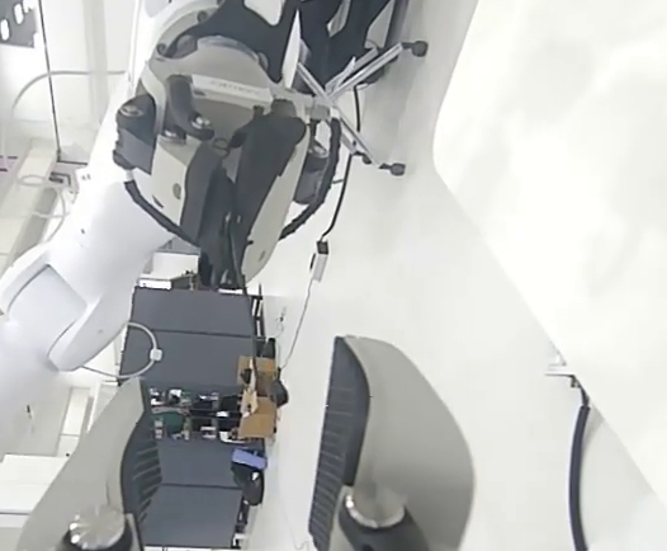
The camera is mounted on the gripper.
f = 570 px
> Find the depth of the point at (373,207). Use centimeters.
Approx. 308.2 cm
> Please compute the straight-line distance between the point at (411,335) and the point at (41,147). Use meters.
Approx. 6.712 m
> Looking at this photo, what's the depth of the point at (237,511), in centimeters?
Approx. 516.0 cm
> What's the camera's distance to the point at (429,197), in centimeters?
Approx. 240.3 cm
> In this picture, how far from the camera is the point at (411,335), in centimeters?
Approx. 242.2 cm
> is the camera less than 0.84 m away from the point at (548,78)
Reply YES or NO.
YES
